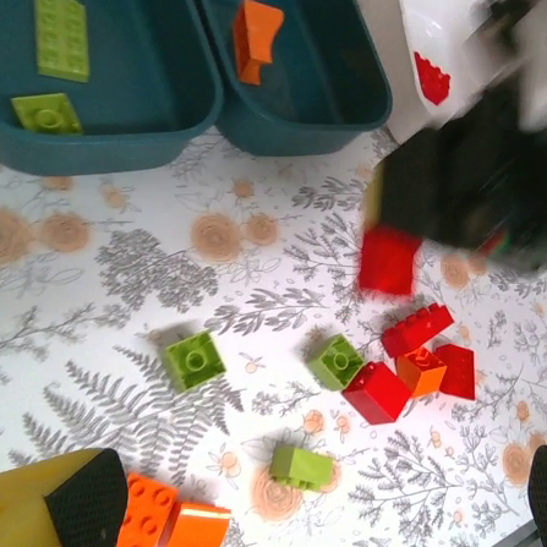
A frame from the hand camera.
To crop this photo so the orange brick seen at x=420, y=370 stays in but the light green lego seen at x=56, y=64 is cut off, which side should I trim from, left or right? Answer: Left.
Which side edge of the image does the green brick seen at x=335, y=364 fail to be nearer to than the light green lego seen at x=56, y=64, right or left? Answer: Left.
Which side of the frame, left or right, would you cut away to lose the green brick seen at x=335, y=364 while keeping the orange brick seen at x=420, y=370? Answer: Left.
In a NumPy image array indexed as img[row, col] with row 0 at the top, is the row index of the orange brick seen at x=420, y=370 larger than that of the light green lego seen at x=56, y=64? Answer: Yes.
